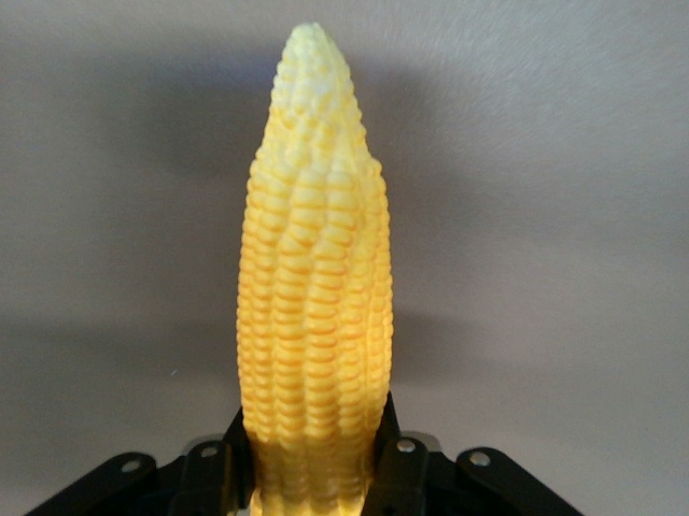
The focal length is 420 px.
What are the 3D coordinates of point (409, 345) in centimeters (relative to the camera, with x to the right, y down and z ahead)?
(2.6, 3.5, 17.2)

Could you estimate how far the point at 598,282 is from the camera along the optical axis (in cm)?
15.3

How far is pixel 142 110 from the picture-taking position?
0.139 meters

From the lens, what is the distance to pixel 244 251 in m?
0.113

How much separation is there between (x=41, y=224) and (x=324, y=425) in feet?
0.440

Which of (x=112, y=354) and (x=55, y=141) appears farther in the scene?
(x=112, y=354)

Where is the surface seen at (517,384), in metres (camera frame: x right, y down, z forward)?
(0.072, 0.053, 0.175)

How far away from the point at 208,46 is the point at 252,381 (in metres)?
0.104

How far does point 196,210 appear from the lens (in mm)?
152

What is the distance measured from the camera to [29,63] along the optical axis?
0.447 feet

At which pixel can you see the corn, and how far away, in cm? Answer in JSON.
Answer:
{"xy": [314, 312], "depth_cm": 10.9}

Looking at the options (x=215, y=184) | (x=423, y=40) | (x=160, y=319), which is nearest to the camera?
(x=423, y=40)

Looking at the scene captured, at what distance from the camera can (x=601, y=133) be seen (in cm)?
13.3

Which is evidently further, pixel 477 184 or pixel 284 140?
pixel 477 184

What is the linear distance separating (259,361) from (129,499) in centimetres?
4.4

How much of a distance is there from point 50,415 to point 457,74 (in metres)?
0.231

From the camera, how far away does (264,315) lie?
0.365ft

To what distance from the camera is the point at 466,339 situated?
0.551 ft
